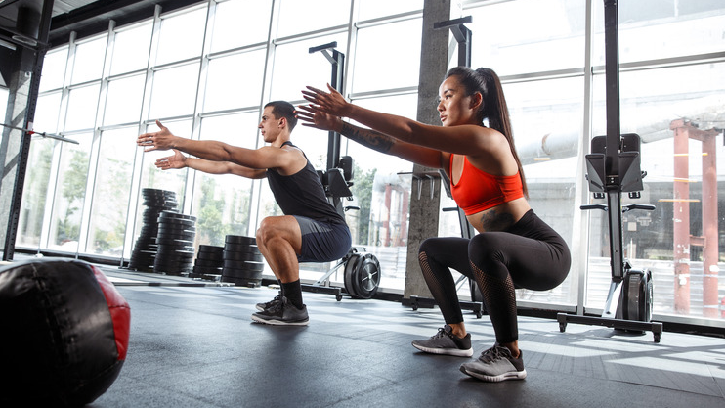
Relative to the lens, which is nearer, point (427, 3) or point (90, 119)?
point (427, 3)

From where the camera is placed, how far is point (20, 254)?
9.77 meters

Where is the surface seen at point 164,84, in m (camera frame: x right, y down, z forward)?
(-3.50, -2.11, 8.74)

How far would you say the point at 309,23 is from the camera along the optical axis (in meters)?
7.27

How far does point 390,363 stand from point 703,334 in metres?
3.84

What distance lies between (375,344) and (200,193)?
21.0 ft

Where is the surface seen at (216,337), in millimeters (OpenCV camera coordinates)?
(-640, 582, 2168)

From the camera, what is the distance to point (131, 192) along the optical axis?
28.6 ft

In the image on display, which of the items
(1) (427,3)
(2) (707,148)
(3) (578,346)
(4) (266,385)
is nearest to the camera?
(4) (266,385)

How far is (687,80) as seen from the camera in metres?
4.84

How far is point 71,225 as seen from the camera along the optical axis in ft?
31.9

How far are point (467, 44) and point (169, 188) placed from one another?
19.0 feet

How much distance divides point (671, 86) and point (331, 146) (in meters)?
3.55

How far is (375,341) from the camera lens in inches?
93.1

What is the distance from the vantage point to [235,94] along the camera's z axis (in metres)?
7.78

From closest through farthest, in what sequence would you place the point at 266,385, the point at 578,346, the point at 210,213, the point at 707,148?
the point at 266,385 → the point at 578,346 → the point at 707,148 → the point at 210,213

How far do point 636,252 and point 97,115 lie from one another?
9.45 meters

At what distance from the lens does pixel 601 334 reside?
11.7 feet

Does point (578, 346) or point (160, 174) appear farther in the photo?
point (160, 174)

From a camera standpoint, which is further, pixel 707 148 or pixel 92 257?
pixel 92 257

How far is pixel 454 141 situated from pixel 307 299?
3.65 meters

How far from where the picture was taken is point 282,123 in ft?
9.67

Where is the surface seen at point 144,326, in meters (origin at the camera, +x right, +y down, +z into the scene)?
(-1.03, 0.57, 2.33)
